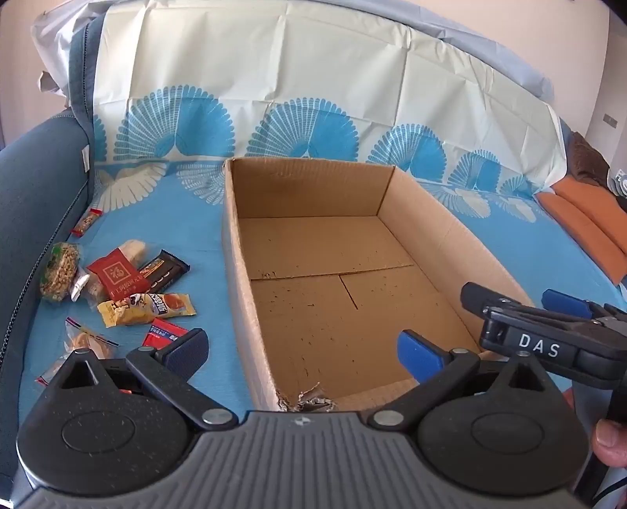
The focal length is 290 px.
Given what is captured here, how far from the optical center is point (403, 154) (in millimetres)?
719

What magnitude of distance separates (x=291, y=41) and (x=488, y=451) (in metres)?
0.70

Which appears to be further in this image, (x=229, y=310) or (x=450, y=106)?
(x=450, y=106)

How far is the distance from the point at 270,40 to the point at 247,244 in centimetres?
45.9

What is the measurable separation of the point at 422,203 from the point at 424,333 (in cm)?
20.5

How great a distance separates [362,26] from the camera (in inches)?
20.38

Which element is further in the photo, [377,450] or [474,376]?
[474,376]

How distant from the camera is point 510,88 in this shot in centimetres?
69.8

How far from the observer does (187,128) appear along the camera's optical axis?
1.731 feet

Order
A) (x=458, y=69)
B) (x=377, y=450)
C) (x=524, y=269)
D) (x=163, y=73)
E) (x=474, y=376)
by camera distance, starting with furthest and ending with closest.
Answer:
(x=458, y=69) → (x=524, y=269) → (x=163, y=73) → (x=474, y=376) → (x=377, y=450)

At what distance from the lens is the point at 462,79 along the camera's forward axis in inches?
25.26

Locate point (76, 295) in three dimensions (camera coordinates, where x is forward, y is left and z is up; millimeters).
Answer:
(272, 276, -41)

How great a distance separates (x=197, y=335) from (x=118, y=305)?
21.1 centimetres

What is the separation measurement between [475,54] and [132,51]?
0.94 meters

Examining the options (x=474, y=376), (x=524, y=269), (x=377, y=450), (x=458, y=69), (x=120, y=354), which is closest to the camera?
(x=377, y=450)

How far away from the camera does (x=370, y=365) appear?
294 millimetres

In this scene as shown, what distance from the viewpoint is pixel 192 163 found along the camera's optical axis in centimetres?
56.7

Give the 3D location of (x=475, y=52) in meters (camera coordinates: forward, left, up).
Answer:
(0.623, -0.539, 0.663)

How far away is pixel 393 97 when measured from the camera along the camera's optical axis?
0.63 metres

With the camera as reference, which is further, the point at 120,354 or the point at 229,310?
the point at 229,310

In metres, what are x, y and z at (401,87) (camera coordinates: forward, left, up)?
(0.621, -0.246, 0.445)

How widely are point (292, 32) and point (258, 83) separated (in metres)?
0.15

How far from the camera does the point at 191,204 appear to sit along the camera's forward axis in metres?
0.50
